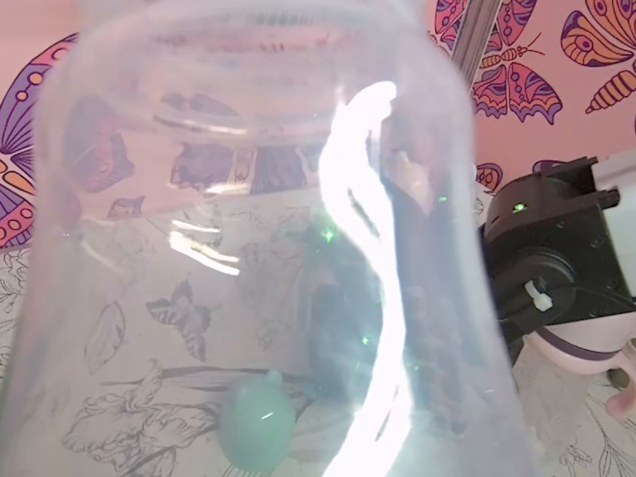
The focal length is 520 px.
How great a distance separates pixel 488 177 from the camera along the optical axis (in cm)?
93.9

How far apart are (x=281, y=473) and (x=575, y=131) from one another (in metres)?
0.781

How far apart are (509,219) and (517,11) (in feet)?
2.205

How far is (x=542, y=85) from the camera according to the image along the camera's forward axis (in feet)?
2.722

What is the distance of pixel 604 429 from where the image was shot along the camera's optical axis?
0.515 meters

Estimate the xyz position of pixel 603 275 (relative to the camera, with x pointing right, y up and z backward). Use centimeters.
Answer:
(13.7, -1.6, -26.8)

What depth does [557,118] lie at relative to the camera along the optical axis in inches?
32.37

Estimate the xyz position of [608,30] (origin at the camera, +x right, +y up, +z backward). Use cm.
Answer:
(39.3, 26.8, -74.3)

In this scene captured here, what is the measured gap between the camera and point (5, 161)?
0.519 meters

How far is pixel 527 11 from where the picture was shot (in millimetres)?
826

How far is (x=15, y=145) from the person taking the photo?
519 millimetres

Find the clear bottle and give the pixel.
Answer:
[254, 244]

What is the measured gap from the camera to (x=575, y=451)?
1.604ft
